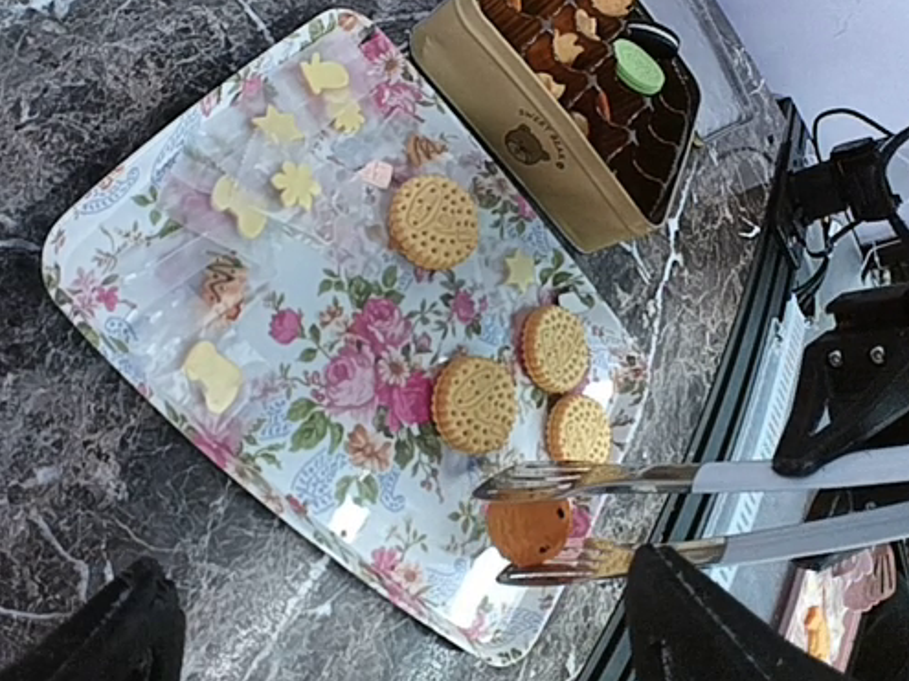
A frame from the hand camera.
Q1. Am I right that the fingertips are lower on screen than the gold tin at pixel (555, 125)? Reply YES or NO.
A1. YES

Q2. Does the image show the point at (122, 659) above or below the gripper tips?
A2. below

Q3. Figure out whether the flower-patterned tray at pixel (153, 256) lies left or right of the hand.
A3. left

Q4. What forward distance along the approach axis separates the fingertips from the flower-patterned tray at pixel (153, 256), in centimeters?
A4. roughly 15.4 centimeters

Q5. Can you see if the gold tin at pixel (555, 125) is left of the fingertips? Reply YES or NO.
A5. NO

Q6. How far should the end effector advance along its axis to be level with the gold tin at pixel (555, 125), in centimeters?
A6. roughly 26.8 centimeters

